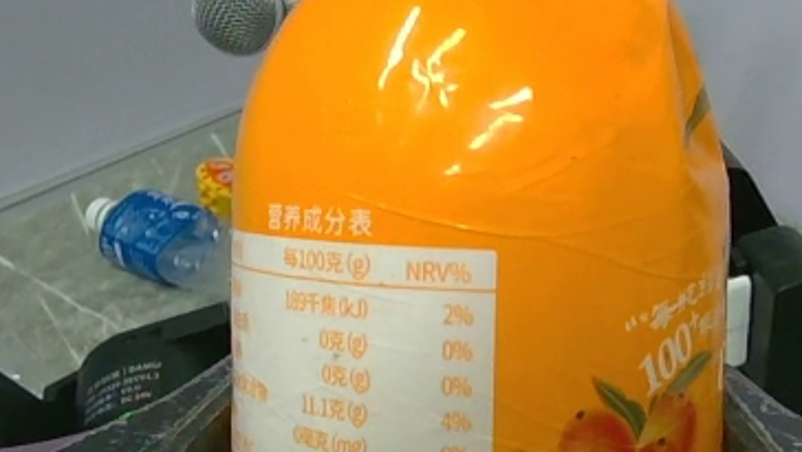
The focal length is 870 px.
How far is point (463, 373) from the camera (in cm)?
8.2
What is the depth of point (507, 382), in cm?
8.3
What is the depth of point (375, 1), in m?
0.089
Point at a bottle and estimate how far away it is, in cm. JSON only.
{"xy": [477, 287], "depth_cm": 8.2}
